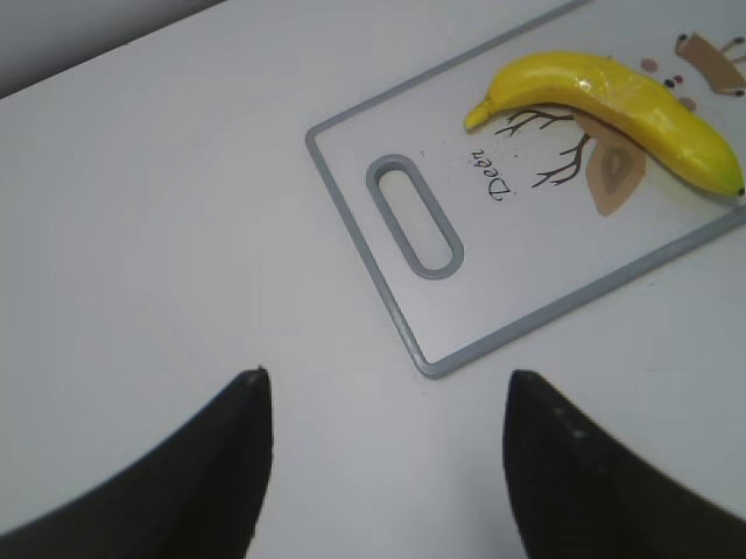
Want the yellow plastic banana at 599,86 farther from the image centre? Push it from which side, right or left?

left

With pixel columns counted from the left edge, is the yellow plastic banana at 599,86's column minus the centre column negative or positive?

positive

